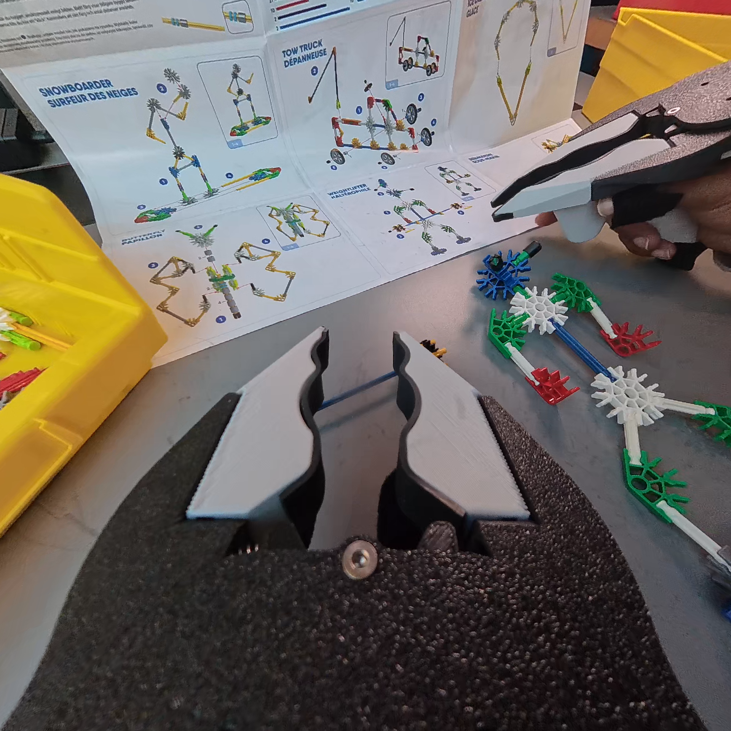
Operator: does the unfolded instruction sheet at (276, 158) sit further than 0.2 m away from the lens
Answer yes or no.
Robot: yes
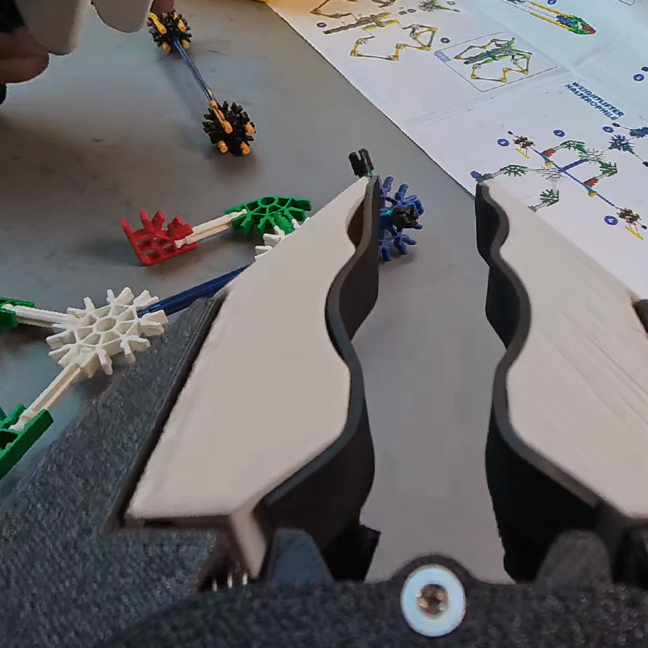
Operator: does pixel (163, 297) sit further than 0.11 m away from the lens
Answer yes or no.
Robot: yes
